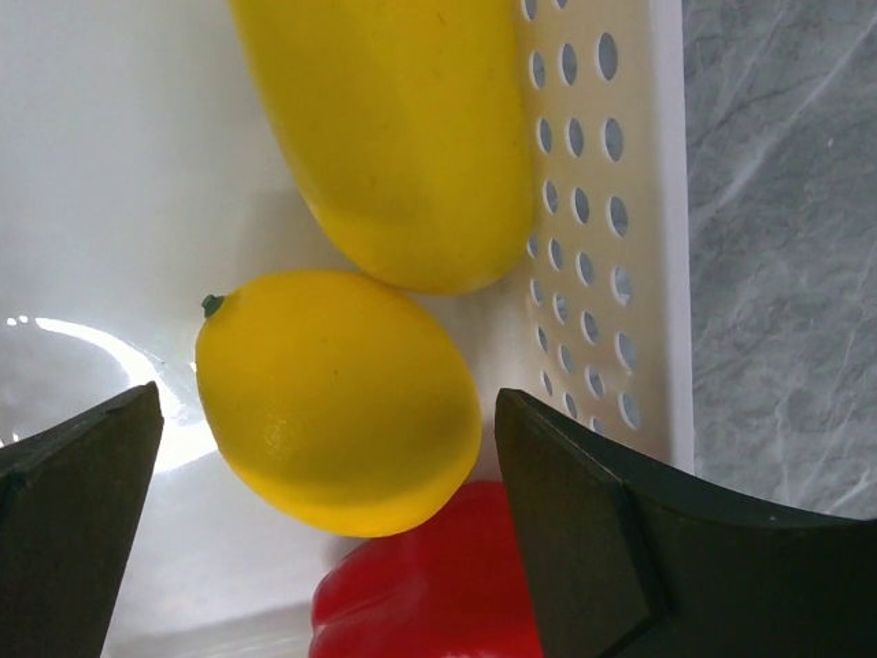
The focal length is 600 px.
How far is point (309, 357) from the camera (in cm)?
14.1
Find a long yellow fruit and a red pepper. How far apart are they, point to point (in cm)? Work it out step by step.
Long yellow fruit: pixel (398, 130), depth: about 12.5 cm
Red pepper: pixel (432, 583), depth: about 17.4 cm
Gap in the image plane: about 11.8 cm
Depth gap = 17.4 - 12.5 = 4.9 cm
Straight-line distance = sqrt(gap in the image plane^2 + depth gap^2) = sqrt(11.8^2 + 4.9^2) = 12.8 cm
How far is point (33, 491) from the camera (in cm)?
8.9
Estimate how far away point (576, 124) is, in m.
0.127
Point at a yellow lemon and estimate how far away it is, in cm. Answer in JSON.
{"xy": [336, 398], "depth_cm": 14.1}
